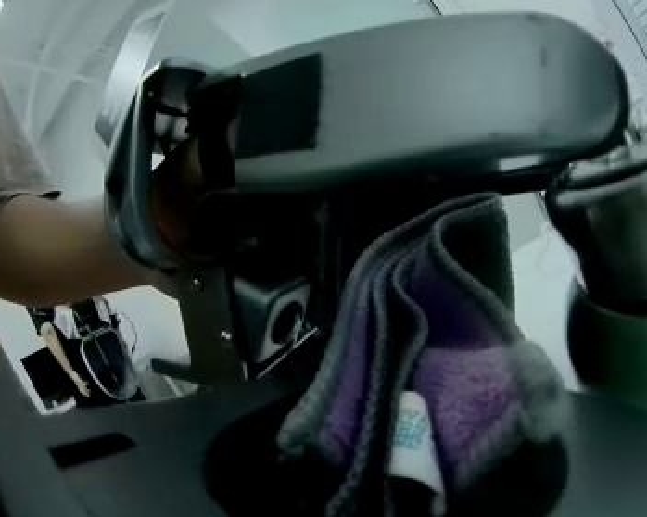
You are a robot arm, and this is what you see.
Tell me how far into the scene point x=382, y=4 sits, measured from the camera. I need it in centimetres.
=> approximately 113.3 centimetres
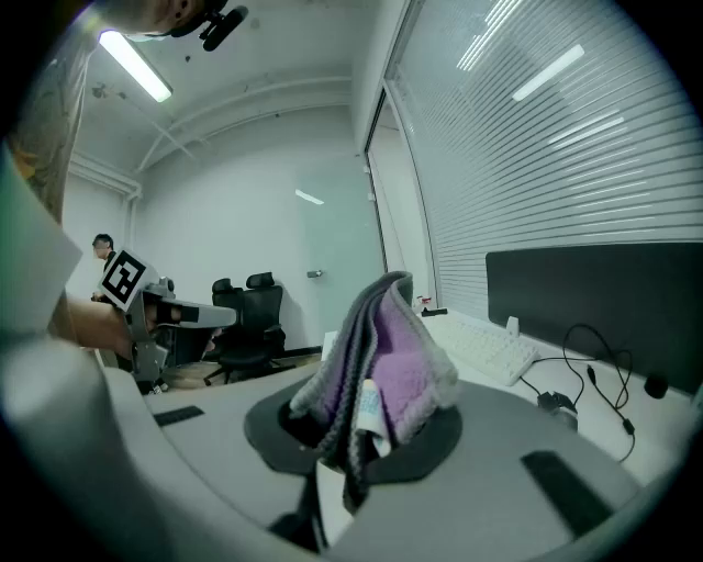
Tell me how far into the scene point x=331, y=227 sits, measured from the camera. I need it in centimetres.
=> approximately 185.7 centimetres
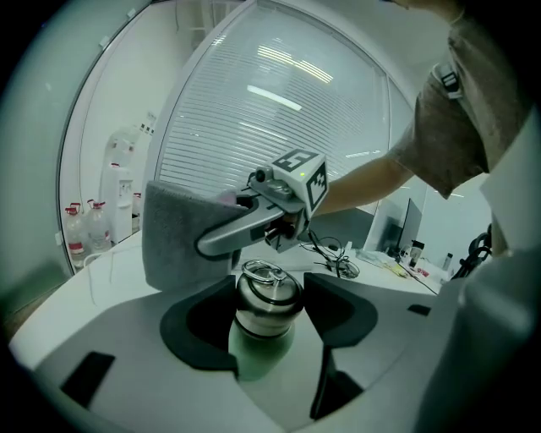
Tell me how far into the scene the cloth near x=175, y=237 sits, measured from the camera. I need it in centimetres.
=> approximately 10.9 centimetres
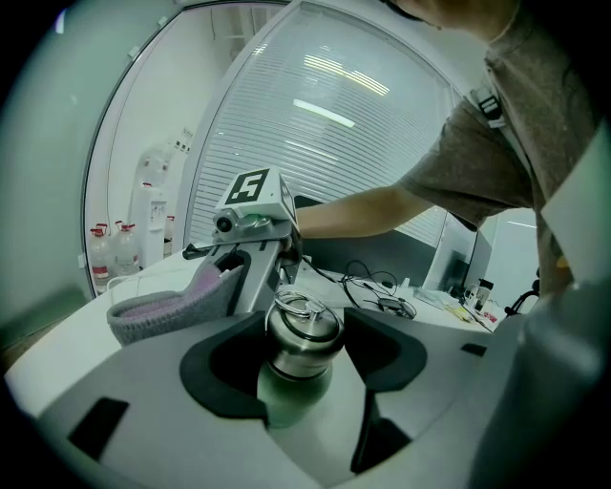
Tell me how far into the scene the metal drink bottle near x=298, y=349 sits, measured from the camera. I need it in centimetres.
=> approximately 6.6 centimetres
